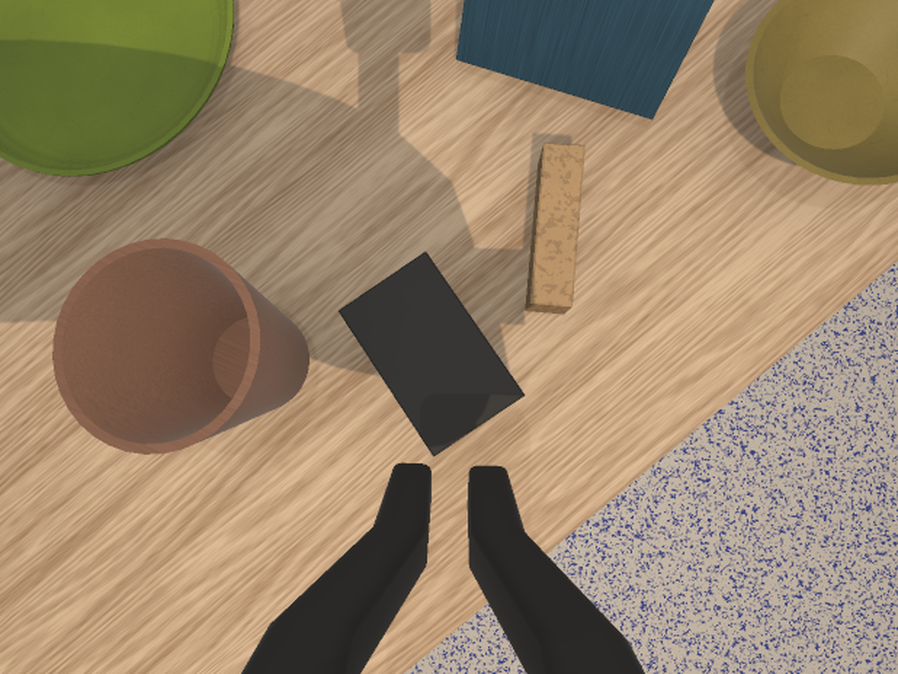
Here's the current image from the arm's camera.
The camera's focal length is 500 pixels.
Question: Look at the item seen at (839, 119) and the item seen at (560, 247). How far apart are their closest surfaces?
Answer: 63 mm

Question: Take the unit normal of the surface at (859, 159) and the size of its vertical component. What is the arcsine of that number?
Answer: 51°

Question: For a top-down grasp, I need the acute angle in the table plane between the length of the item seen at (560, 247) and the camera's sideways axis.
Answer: 84°

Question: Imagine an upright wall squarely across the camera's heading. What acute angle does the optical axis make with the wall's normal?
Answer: 83°

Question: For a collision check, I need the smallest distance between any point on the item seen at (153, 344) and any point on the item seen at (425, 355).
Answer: 21 mm

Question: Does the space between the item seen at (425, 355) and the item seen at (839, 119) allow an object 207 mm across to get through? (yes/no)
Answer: no

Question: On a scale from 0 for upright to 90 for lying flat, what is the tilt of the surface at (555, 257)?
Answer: 90°

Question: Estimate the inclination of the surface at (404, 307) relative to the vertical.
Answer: 90°

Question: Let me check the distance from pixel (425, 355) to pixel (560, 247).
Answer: 73 mm

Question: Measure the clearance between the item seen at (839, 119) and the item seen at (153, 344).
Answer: 197 mm

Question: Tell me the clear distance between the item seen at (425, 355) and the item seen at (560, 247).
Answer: 24 mm

